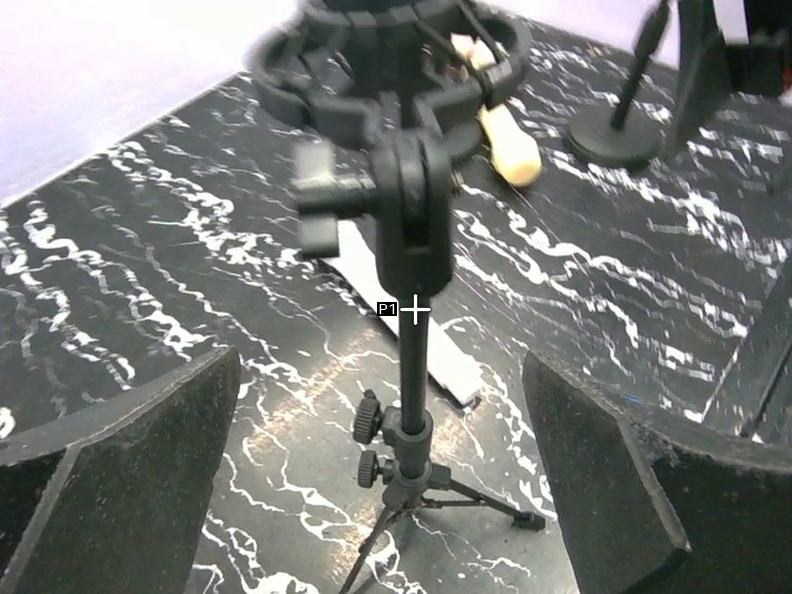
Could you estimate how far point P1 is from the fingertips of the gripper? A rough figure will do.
22 millimetres.
